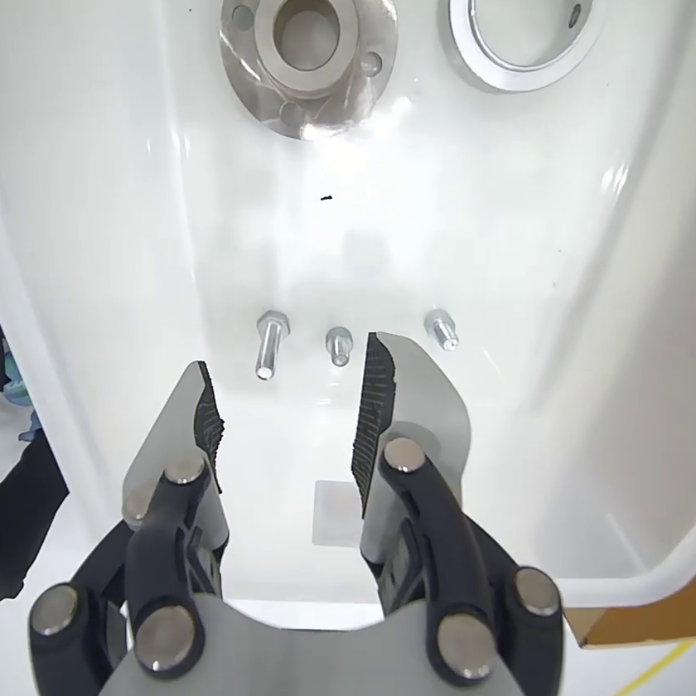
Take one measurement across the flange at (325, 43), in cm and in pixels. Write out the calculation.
Physical size ≈ 5.5 cm
Edges: (220, 43), (396, 43)
Size in the image = 396 − 220 = 176 px
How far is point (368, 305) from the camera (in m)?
0.181
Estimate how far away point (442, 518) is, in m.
0.076
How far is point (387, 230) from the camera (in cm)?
16.1
